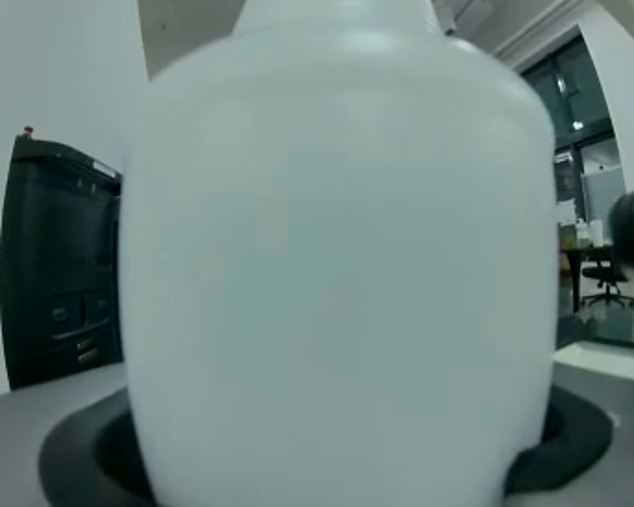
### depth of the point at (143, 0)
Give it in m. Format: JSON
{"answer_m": 3.220}

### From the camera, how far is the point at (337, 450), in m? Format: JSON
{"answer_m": 0.038}

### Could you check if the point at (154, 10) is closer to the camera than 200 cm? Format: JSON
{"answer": false}

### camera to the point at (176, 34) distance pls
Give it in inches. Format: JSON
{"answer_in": 161.6}

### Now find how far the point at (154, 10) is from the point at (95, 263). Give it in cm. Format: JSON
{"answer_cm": 537.0}

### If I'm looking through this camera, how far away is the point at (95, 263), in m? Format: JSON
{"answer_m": 0.839}

